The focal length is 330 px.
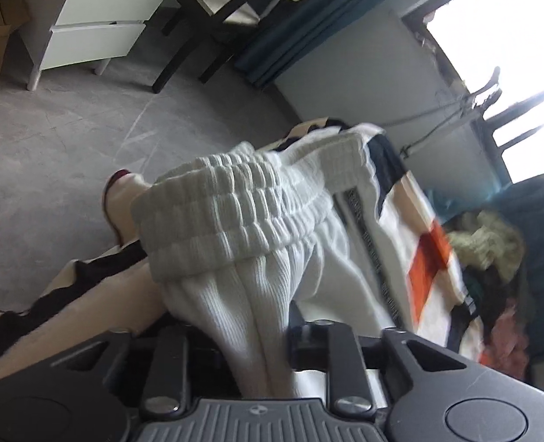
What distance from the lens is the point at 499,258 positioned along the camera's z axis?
4.418 feet

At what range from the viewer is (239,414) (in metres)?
0.057

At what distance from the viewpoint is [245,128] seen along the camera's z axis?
1608 millimetres

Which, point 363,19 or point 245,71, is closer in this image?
point 363,19

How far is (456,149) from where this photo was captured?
155.9 centimetres

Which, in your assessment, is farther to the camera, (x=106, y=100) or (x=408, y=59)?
(x=408, y=59)

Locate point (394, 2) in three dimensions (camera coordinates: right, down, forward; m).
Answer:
(0.672, -1.184, 1.397)

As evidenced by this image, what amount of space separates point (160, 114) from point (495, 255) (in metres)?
1.663

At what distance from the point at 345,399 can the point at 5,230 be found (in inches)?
36.72

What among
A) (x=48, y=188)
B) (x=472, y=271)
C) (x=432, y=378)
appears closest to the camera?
(x=432, y=378)

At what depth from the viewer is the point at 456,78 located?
1.472 m

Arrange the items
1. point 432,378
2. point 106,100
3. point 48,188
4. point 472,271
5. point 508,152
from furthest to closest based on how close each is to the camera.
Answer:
point 508,152, point 472,271, point 106,100, point 48,188, point 432,378

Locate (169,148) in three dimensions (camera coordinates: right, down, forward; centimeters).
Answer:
(-39.3, -28.2, 119.7)

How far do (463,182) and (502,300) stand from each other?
26.70 inches

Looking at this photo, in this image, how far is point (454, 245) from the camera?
1.371 meters

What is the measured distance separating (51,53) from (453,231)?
6.103ft

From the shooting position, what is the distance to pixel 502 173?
1552 millimetres

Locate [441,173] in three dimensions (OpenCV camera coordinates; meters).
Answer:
(0.940, -0.269, 1.634)

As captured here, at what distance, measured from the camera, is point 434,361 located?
7.8 cm

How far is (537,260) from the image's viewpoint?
1479mm

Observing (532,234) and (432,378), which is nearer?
(432,378)

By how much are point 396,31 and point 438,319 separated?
5.059 ft
